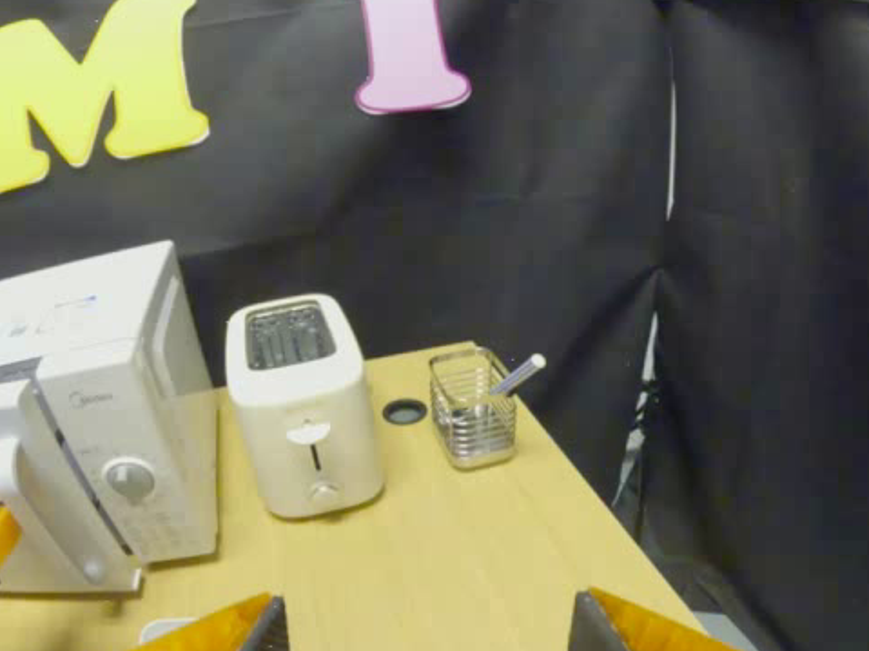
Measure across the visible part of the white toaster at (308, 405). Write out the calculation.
Physical size ~ 11.5 cm
Opposite edges: (238, 417), (368, 395)
Size in pixels = sqrt((368 - 238)**2 + (417 - 395)**2) = 132 px
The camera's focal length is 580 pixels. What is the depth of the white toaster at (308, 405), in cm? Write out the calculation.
Depth = focal length * physical size / size in pixels = 580 * 11.5 / 132 = 50.5 cm
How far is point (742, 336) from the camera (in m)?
0.78
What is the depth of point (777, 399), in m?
0.73
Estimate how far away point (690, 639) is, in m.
0.10
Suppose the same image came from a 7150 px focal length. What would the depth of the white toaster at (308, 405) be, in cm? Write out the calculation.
Depth = focal length * physical size / size in pixels = 7150 * 11.5 / 132 = 622.9 cm
